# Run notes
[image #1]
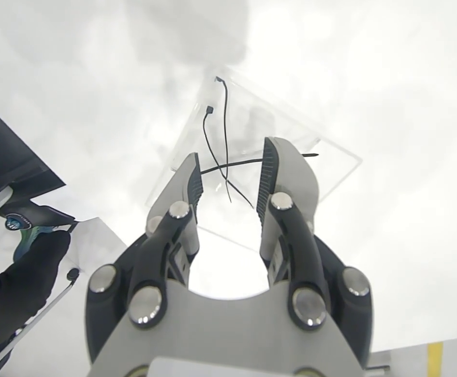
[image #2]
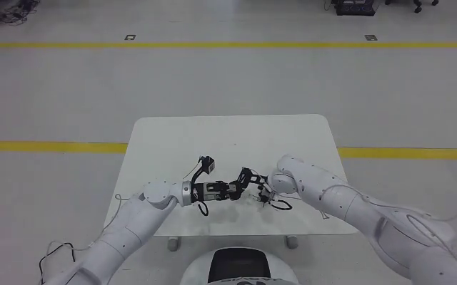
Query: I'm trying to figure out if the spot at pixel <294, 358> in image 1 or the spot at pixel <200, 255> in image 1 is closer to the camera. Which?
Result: Of the spot at pixel <200, 255> in image 1 and the spot at pixel <294, 358> in image 1, the one nearer the lens is the spot at pixel <294, 358> in image 1.
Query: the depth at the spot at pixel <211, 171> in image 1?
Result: Judging by eye, the spot at pixel <211, 171> in image 1 is 17.3 cm from the camera.
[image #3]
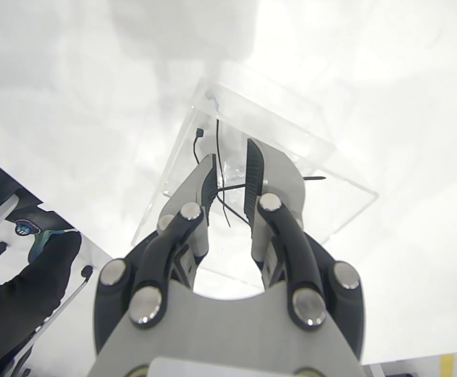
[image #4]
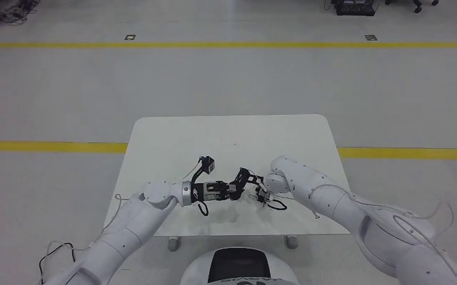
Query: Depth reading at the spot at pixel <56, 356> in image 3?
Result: Seen from the camera, the spot at pixel <56, 356> in image 3 lies at a depth of 219.0 cm.
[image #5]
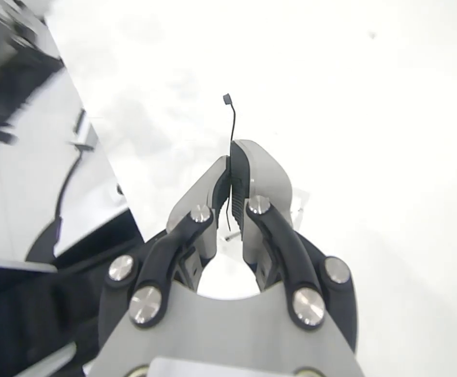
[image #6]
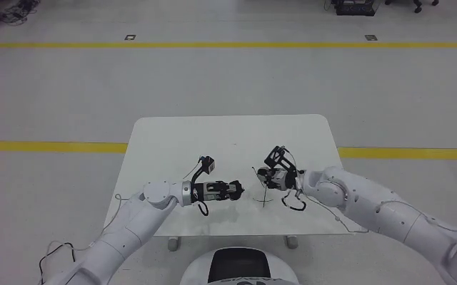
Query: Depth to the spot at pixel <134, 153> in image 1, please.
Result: Seen from the camera, the spot at pixel <134, 153> in image 1 lies at a depth of 16.6 cm.
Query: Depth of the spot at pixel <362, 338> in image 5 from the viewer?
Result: The camera is separated from the spot at pixel <362, 338> in image 5 by 24.2 cm.
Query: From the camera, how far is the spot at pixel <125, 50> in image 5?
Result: The scene depth at the spot at pixel <125, 50> in image 5 is 35.1 cm.
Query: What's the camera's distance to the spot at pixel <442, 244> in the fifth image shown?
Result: The spot at pixel <442, 244> in the fifth image shown lies at roughly 22.7 cm from the camera.
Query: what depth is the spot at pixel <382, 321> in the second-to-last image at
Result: The camera sees the spot at pixel <382, 321> in the second-to-last image at a depth of 23.8 cm.
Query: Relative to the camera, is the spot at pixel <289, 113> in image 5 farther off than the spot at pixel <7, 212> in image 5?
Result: no
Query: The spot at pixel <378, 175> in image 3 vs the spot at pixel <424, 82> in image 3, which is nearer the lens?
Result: Of the spot at pixel <378, 175> in image 3 and the spot at pixel <424, 82> in image 3, the one in front from the camera's view is the spot at pixel <424, 82> in image 3.
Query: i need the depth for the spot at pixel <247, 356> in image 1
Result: The depth of the spot at pixel <247, 356> in image 1 is 5.7 cm.
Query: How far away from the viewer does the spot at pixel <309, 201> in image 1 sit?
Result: Looking through the camera, the spot at pixel <309, 201> in image 1 is about 9.0 cm away.
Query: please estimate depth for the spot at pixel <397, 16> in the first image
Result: Seen from the camera, the spot at pixel <397, 16> in the first image lies at a depth of 10.5 cm.
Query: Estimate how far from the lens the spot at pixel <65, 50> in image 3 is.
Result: The camera is separated from the spot at pixel <65, 50> in image 3 by 10.2 cm.
